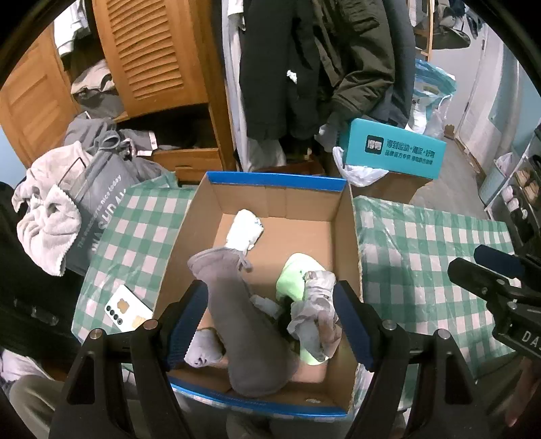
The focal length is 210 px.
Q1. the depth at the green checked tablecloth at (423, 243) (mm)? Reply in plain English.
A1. The estimated depth of the green checked tablecloth at (423, 243) from the camera is 347 mm.

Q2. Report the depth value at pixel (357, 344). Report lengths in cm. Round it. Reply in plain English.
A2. The camera is separated from pixel (357, 344) by 7 cm.

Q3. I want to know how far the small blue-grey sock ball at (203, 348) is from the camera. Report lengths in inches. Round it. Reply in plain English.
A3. The distance from the camera to the small blue-grey sock ball at (203, 348) is 9 in.

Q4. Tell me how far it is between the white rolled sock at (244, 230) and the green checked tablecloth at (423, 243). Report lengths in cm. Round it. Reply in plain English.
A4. The straight-line distance between the white rolled sock at (244, 230) and the green checked tablecloth at (423, 243) is 36 cm.

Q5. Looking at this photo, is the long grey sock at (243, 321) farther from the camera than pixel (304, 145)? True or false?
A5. False.

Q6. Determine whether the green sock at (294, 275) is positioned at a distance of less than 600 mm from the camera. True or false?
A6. True.

